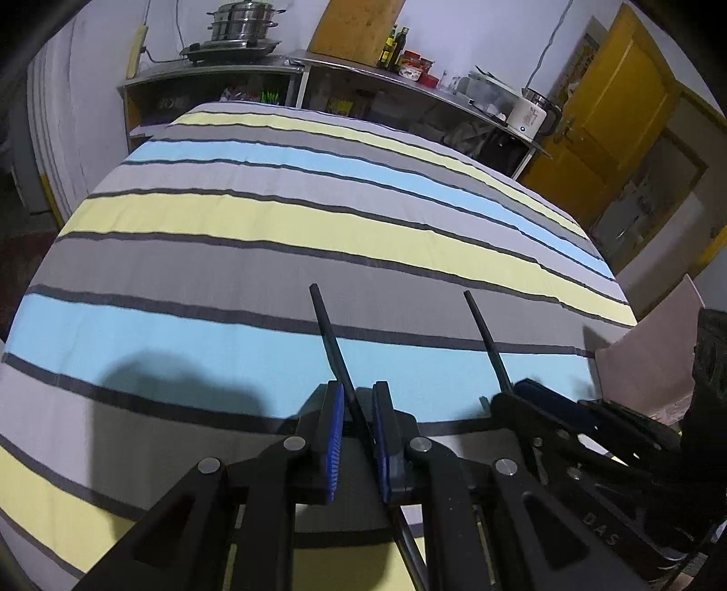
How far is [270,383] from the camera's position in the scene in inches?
4.74

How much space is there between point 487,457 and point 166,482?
0.524ft

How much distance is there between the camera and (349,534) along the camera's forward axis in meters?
0.094

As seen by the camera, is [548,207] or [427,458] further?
[548,207]

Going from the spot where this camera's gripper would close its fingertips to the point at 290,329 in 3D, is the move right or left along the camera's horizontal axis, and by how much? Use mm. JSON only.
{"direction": "left", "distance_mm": 35}

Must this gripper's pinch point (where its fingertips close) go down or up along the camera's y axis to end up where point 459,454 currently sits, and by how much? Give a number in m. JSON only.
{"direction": "down", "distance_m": 0.037}

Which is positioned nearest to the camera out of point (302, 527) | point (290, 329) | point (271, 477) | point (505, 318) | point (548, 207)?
point (271, 477)

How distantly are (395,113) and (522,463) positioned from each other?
1442 millimetres

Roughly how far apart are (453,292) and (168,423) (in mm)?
186

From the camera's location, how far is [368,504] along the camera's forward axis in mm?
103

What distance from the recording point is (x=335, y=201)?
20.4 centimetres

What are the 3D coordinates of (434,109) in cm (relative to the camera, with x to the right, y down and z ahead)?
(37.1, -103.8, 107.0)

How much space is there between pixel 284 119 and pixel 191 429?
1.163 feet

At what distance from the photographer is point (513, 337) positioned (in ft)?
0.596

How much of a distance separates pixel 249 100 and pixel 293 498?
1.136 metres

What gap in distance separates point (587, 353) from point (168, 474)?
33.0cm

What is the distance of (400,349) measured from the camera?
0.151 metres

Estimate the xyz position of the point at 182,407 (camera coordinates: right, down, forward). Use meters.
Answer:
(-0.079, 0.040, 0.101)

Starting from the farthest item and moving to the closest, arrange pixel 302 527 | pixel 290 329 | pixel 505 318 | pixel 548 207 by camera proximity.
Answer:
1. pixel 548 207
2. pixel 505 318
3. pixel 290 329
4. pixel 302 527

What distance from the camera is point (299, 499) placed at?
6.6cm

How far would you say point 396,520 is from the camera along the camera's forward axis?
100mm

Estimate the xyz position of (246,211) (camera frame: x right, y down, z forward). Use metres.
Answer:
(-0.079, -0.074, 0.173)

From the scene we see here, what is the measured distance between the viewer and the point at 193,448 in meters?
0.094

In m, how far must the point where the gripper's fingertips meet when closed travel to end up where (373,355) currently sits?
0.021

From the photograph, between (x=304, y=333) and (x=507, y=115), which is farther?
(x=507, y=115)

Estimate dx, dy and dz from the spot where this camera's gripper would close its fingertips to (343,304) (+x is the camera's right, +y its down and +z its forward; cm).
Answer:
(-0.9, -4.2, 2.4)

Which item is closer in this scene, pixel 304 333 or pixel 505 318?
pixel 304 333
